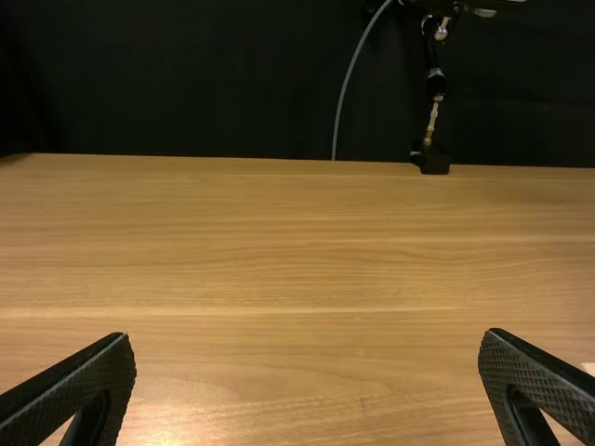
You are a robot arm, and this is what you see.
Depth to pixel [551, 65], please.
~64.9 cm.

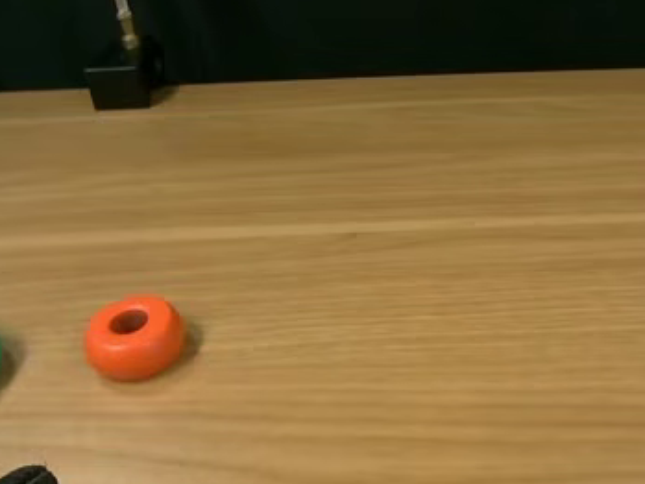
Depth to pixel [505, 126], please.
~50.8 cm.

